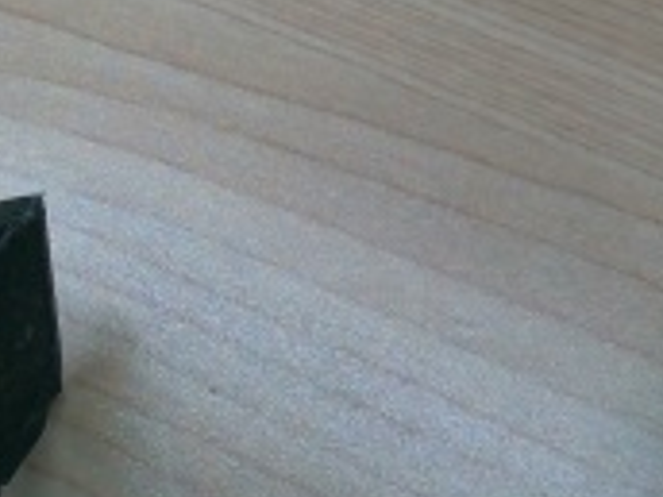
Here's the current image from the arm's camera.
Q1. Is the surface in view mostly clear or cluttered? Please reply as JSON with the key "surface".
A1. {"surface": "mostly clear"}

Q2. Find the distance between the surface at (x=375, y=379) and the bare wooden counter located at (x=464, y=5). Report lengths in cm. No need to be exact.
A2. That's roughly 6cm.

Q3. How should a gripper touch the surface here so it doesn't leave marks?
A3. Come down slowly and avoid pressing hard or dragging across the wood.

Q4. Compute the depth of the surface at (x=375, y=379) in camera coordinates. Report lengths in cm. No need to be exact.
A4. Estimated at 10cm.

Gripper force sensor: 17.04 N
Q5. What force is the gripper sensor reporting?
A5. 17.04 N

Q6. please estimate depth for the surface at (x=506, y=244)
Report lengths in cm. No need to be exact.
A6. The camera is 11cm from the surface at (x=506, y=244).

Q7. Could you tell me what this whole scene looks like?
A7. A pale wooden surface with diagonal grain lines fills most of the view. A dark, angular object pokes in at the left edge, and the picture is rather blurry.

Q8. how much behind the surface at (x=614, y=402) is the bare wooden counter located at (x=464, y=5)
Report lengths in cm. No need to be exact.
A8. It's 2cm deeper.

